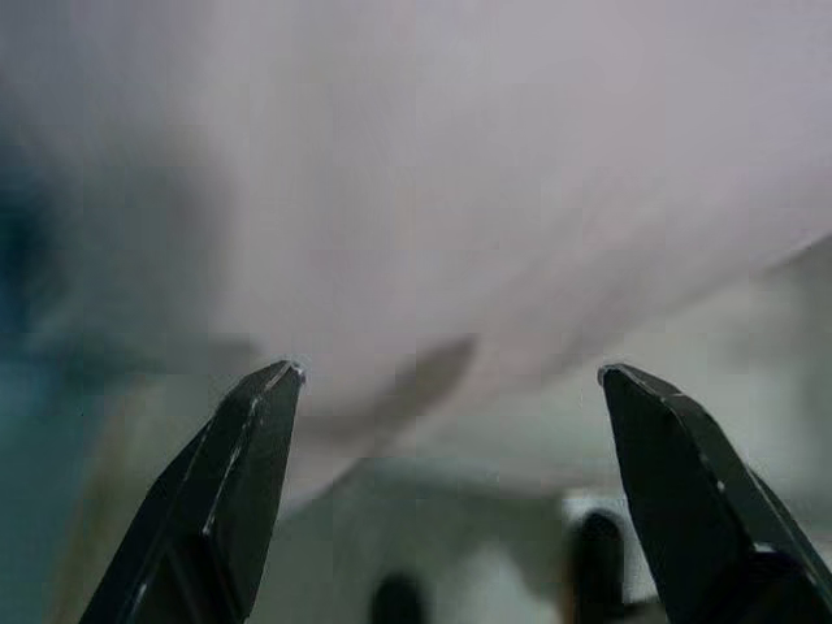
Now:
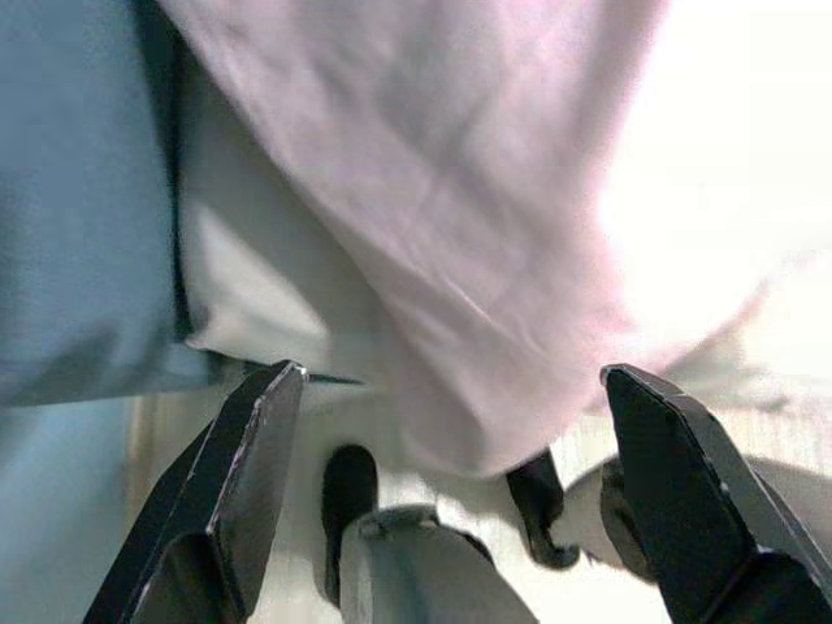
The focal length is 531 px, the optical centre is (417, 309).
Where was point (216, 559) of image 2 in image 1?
on the gripper
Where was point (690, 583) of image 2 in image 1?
on the gripper
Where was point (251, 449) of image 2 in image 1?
on the gripper
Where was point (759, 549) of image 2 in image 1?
on the gripper
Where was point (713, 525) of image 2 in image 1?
on the gripper
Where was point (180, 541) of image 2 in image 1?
on the gripper
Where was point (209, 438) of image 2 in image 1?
on the gripper
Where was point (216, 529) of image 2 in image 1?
on the gripper
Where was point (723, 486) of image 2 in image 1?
on the gripper
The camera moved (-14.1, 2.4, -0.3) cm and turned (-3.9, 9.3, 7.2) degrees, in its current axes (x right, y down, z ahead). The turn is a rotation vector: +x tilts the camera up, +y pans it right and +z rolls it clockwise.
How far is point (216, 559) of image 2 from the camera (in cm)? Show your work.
Match in image 1: it moves with the camera, so can't triangulate
Estimated depth ≈ 7.0 cm
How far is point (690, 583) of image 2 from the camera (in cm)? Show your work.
Match in image 1: it moves with the camera, so can't triangulate
Estimated depth ≈ 7.9 cm
